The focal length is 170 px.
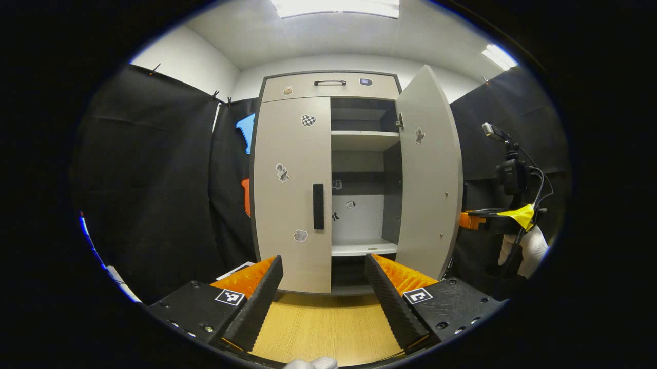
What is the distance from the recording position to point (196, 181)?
759mm

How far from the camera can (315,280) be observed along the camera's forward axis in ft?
1.599

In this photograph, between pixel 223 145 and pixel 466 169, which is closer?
pixel 466 169

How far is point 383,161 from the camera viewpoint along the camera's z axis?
2.484 ft

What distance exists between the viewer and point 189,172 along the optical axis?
0.709 m

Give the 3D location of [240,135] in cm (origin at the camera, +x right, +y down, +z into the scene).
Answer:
(-58.3, -39.4, 94.9)

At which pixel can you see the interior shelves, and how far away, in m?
(363, 134), 0.490 m

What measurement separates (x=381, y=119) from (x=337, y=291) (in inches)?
34.11

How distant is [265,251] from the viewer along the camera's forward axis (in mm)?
485

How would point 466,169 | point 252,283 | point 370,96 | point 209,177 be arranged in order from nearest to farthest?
point 252,283 → point 370,96 → point 466,169 → point 209,177

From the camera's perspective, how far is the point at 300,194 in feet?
1.583

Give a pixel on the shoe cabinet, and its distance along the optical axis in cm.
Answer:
(328,179), 48.2 cm

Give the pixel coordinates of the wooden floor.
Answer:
(318,328)

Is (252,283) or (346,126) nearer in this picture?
(252,283)

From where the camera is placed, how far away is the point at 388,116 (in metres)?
0.582

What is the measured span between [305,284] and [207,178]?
2.922 ft

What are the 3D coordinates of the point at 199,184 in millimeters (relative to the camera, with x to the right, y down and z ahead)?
(-774, -11, 779)

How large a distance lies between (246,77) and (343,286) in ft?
7.369

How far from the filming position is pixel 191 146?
71.3 cm

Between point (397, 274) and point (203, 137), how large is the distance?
46.60 inches
